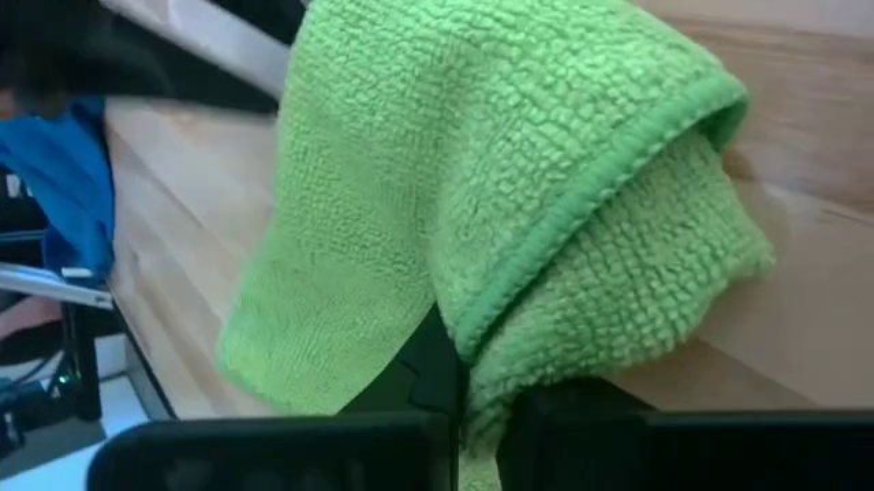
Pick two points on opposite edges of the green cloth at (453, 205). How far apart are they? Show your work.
Physical size ≈ 12.5 cm
Edge pixels: (275, 170), (763, 266)
Apparent size = √((763 − 275)² + (266 − 170)²) = 497 px
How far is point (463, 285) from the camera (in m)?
0.083
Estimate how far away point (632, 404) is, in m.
0.062
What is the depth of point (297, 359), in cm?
16.3
